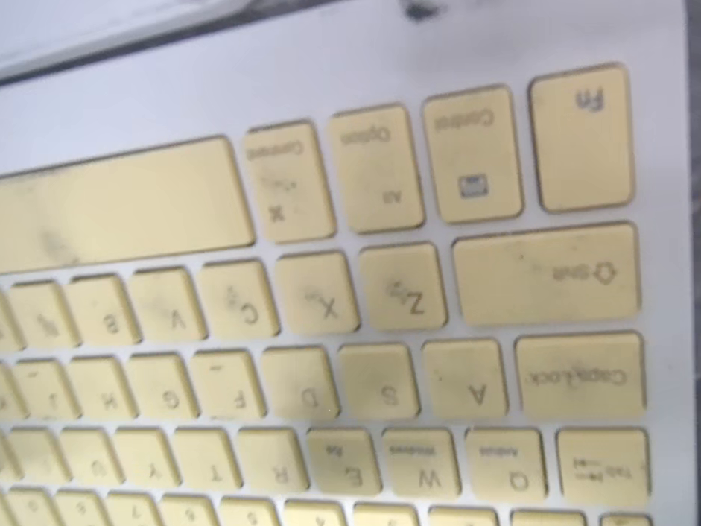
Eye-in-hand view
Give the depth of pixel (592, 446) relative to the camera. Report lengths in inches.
Around 3 inches.
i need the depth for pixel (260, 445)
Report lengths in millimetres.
Around 109 millimetres.
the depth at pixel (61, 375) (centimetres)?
Around 13 centimetres.
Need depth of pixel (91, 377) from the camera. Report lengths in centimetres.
Around 12 centimetres.
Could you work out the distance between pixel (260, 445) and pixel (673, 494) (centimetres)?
Around 8 centimetres.
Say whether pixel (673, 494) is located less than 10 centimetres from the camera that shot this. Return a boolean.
True
